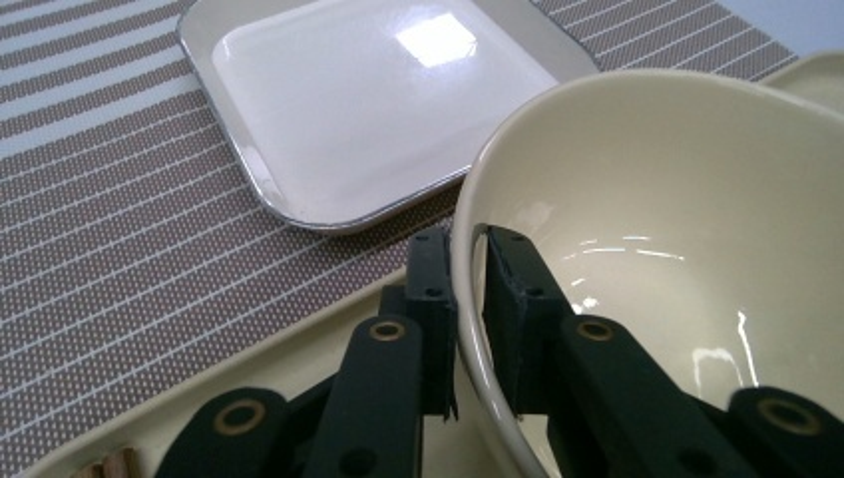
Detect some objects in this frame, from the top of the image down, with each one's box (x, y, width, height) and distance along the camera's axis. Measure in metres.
white square plate: [179, 0, 418, 233], 0.189 m
beige tray: [24, 271, 488, 207], 0.136 m

